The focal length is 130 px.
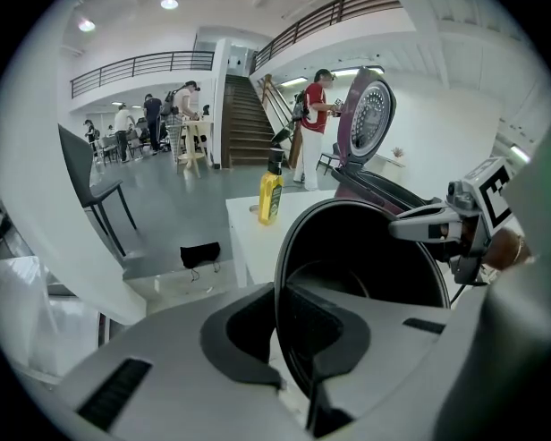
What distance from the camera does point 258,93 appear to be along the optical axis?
309.7cm

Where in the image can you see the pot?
[368,249]

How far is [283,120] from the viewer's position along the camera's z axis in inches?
101.62

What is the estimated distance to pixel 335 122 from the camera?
2.533 metres

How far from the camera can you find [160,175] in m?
1.671

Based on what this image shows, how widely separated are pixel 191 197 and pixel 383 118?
168.0 centimetres

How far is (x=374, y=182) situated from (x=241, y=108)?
147.00 inches

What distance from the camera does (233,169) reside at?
2.123 meters

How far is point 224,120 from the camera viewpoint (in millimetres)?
1641

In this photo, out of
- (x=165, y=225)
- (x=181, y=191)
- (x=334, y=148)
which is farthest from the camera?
(x=334, y=148)

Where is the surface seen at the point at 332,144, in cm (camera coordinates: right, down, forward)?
(135.5, -182.4, 281.5)

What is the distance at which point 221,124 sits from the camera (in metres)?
1.674

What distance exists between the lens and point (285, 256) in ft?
0.364

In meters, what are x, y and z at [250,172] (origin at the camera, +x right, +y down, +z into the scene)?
(-0.408, -0.797, 2.131)

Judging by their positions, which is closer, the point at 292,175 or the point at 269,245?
the point at 269,245

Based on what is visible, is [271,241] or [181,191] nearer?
[271,241]

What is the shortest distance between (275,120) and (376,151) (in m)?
3.280

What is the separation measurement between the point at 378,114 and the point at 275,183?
15.83 inches
